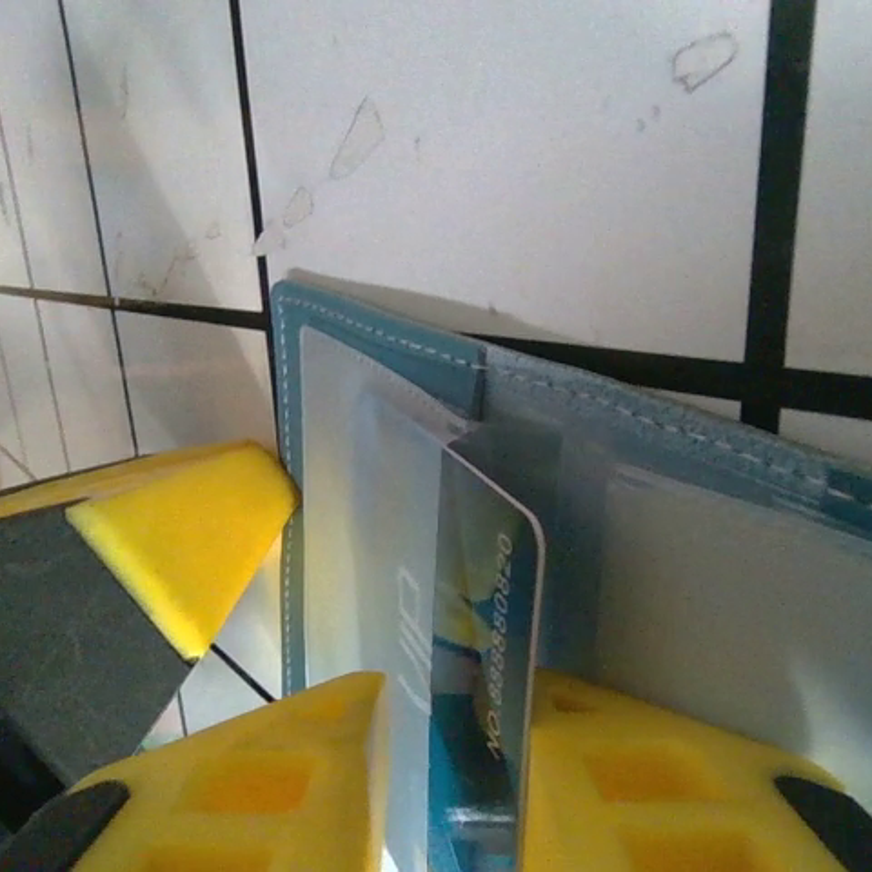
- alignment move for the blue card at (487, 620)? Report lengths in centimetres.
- right by 0.5 centimeters, up by 1.8 centimeters
